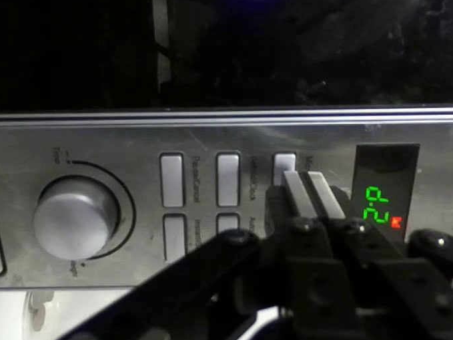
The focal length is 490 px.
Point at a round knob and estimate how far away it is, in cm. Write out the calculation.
Position in the image: (75, 221)
Edge pixels: (60, 257), (91, 179)
Size in the image = √((91 - 60)² + (257 - 179)²) = 84 px
True size ≈ 3.3 cm
Depth = focal length × true size / size in the image = 490 × 3.3 / 84 = 19.2 cm
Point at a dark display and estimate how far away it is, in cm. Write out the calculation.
Position in the image: (385, 161)
Edge pixels: (353, 184), (411, 193)
Size in the image = √((411 - 353)² + (193 - 184)²) = 59 px
True size ≈ 2.4 cm
Depth = focal length × true size / size in the image = 490 × 2.4 / 59 = 19.9 cm
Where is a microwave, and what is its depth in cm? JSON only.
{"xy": [125, 57], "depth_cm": 17.7}
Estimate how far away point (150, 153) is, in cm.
19.0
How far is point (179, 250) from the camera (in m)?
0.205
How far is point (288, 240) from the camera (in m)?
0.124
